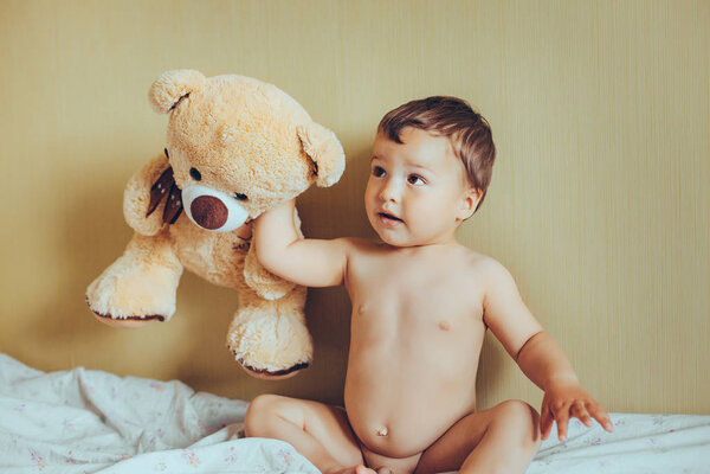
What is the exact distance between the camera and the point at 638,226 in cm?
105

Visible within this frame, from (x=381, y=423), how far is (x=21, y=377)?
33.7 inches

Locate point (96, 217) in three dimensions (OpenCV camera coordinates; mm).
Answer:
(-598, -45, 1297)

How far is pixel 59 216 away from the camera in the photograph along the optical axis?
1.31m

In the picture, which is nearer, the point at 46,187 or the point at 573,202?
the point at 573,202

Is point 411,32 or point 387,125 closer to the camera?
point 387,125

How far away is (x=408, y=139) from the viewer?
0.90m

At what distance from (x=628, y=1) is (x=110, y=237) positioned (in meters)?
1.18

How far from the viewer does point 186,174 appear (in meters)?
0.93

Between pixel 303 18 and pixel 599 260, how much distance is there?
755mm

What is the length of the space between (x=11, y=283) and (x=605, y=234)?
4.41ft

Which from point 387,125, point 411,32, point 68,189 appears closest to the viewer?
point 387,125

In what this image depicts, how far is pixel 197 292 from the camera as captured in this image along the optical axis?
125 cm

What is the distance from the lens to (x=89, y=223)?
1.30m

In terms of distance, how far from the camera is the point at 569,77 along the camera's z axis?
41.3 inches

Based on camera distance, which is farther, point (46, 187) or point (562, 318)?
point (46, 187)

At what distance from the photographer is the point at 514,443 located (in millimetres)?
822

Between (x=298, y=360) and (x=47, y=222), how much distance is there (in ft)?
2.40

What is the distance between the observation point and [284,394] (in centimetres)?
123

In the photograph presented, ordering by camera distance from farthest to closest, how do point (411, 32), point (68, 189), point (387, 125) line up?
point (68, 189)
point (411, 32)
point (387, 125)

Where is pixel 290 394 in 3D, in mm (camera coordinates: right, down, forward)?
(-141, 343, 1227)

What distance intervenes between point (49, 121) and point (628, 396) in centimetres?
138

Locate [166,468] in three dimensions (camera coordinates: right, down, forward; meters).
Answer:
(-0.29, 0.35, 0.86)
